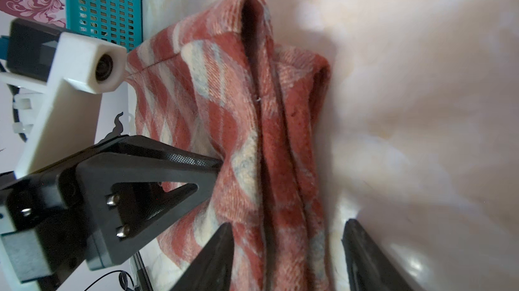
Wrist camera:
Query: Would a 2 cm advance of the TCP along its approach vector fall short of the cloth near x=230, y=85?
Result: yes
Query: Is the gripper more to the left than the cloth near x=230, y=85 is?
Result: no
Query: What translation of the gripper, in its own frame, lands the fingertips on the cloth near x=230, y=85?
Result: left by 3.4 cm, up by 5.0 cm, forward by 4.7 cm
